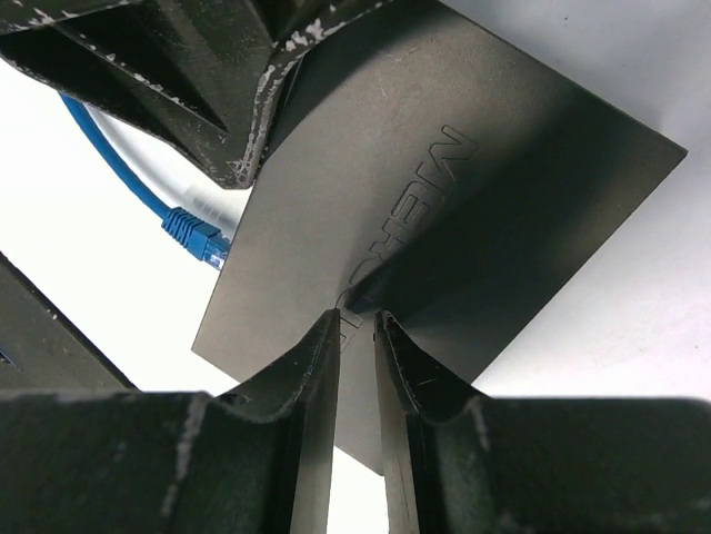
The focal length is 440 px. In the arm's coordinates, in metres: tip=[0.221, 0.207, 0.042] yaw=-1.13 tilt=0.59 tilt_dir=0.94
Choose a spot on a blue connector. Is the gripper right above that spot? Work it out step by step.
Blue connector: pixel (194, 235)
Going straight down, the gripper lands at: (366, 297)
Gap right in the picture ≈ -0.075 m
Gap up in the picture ≈ 0.017 m
Picture right, in the arm's axes = (cos(yaw), sin(yaw)) = (cos(-1.13), sin(-1.13)) = (0.427, -0.904)
Picture up, in the arm's axes = (-sin(yaw), cos(yaw)) = (0.904, 0.427)
Move = gap right × picture right + gap up × picture up = -0.075 × (0.427, -0.904) + 0.017 × (0.904, 0.427) = (-0.017, 0.075) m
New position = tip + move = (0.221, 0.207) + (-0.017, 0.075) = (0.204, 0.282) m
Distance to move = √((-0.017)² + 0.075²) = 0.077 m
Lined up (within 0.02 m)? 0.077 ≥ 0.02, so no
